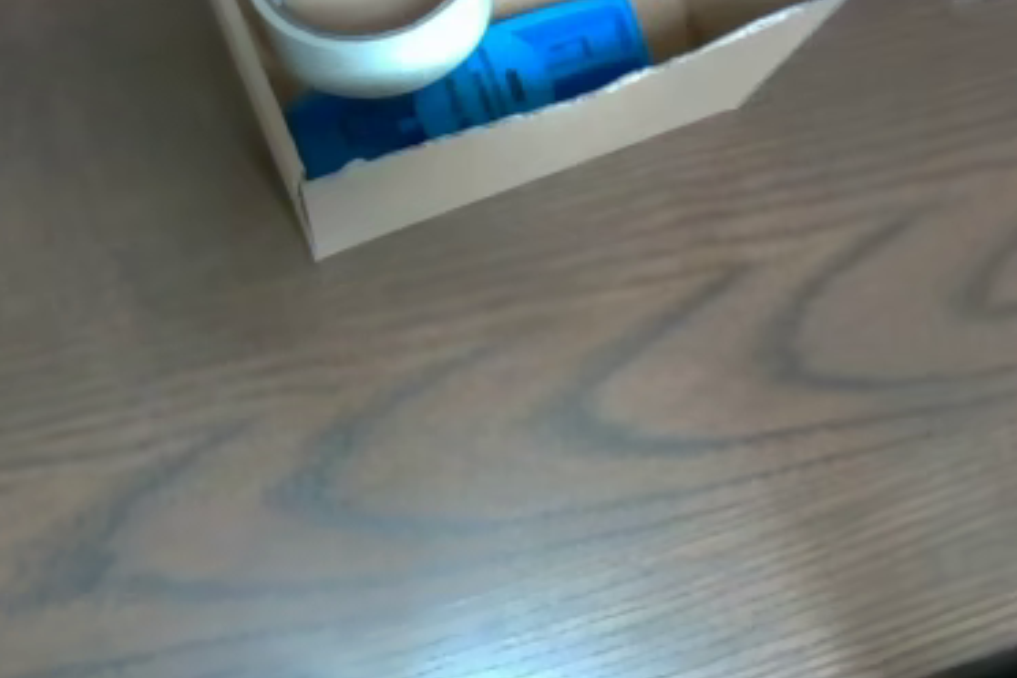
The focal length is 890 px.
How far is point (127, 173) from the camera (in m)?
0.345
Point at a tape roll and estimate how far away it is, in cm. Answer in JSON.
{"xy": [389, 64], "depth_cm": 31.1}
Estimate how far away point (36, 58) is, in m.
0.340
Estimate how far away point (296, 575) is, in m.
0.353
